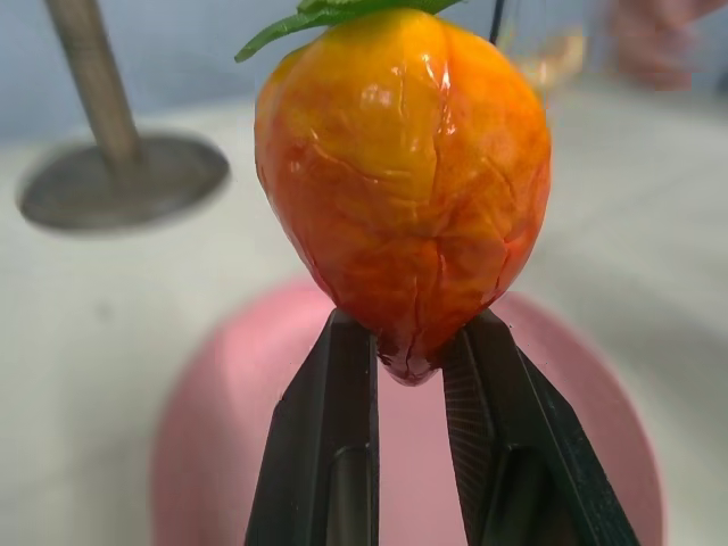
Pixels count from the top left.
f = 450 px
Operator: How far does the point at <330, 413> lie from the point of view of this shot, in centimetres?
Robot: 6.2 cm
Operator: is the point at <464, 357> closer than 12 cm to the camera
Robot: yep
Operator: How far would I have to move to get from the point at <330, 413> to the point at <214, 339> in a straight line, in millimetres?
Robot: 170 mm
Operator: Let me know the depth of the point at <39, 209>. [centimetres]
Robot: 34.0 cm
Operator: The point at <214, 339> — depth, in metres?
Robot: 0.217 m
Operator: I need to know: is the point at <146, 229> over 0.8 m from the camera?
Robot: nope
